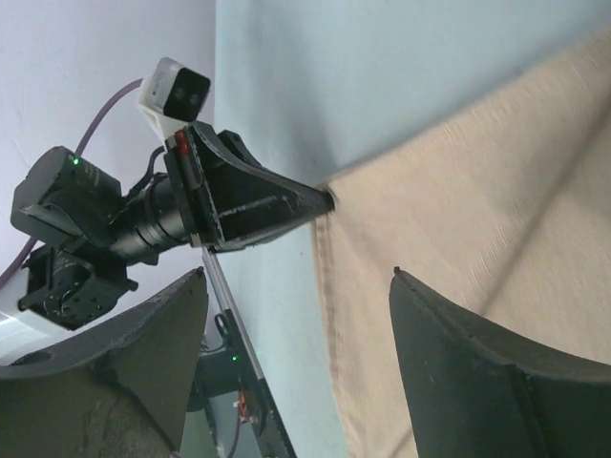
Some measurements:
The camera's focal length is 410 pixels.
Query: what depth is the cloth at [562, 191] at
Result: Roughly 14.5 cm.
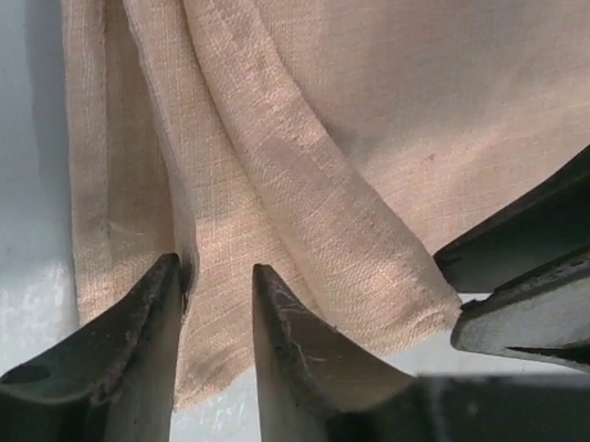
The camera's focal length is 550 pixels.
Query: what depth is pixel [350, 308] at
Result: Roughly 17.2 cm.
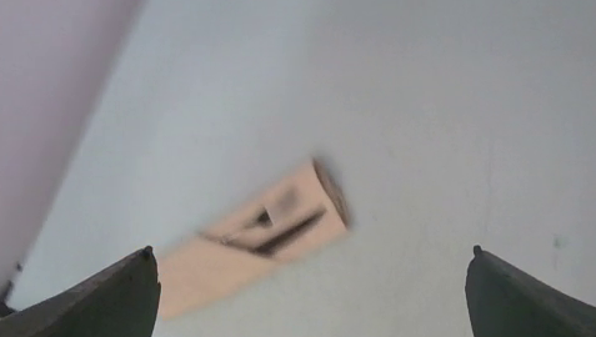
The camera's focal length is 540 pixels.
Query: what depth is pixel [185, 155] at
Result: Roughly 75.0 cm.
